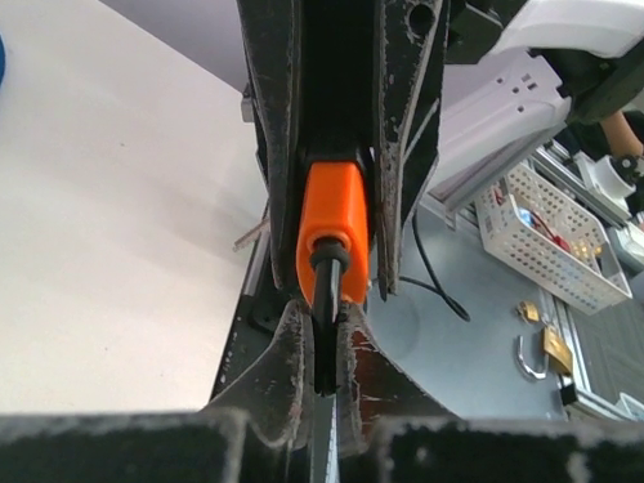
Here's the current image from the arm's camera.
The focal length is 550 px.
- Where along the depth axis is the spot at (621, 282), counting from the camera?
- around 1000 millimetres
- Where along the depth axis is the lock @ (332, 210), counting from the camera?
- around 150 millimetres
- Where along the depth axis is the spot at (130, 224), counting from the camera?
- around 530 millimetres
